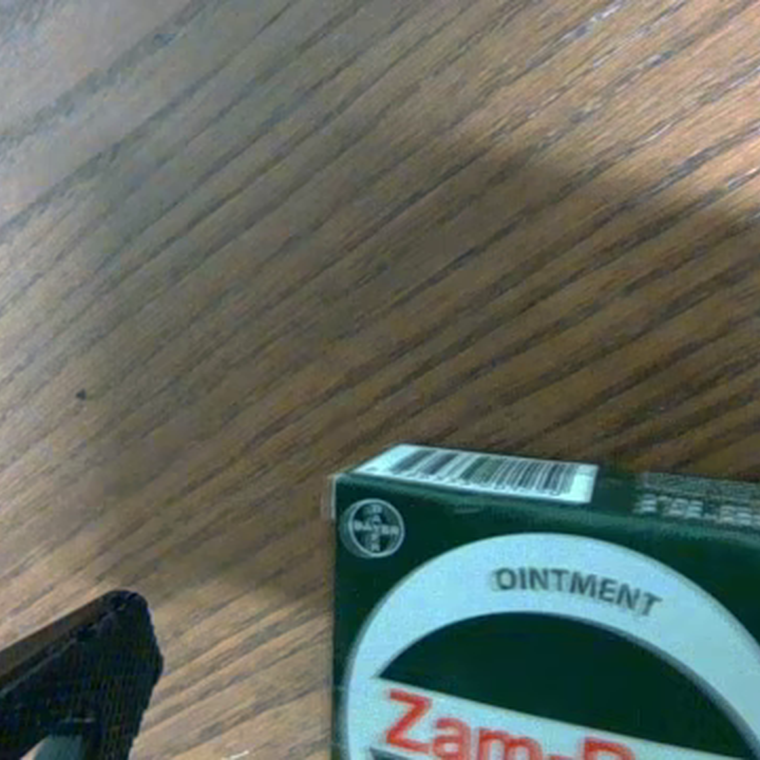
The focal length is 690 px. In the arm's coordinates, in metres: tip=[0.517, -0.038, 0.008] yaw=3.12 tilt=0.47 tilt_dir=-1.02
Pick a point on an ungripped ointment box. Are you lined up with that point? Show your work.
Ungripped ointment box: at (596, 602)
Going straight down, the gripper lands at: (456, 623)
Gap right in the picture ≈ 0.020 m
Gap up in the picture ≈ 0.009 m
Picture right, in the arm's axes = (cos(yaw), sin(yaw)) = (cos(3.12), sin(3.12)) = (-1.000, 0.022)
Picture up, in the arm's axes = (-sin(yaw), cos(yaw)) = (-0.022, -1.000)
Move = gap right × picture right + gap up × picture up = 0.020 × (-1.000, 0.022) + 0.009 × (-0.022, -1.000) = (-0.020, -0.009) m
Target = tip + move = (0.517, -0.038) + (-0.020, -0.009) = (0.497, -0.047) m
Length of the move = √((-0.020)² + (-0.009)²) = 0.022 m
Lined up (within 0.02 m)? 0.022 ≥ 0.02, so no
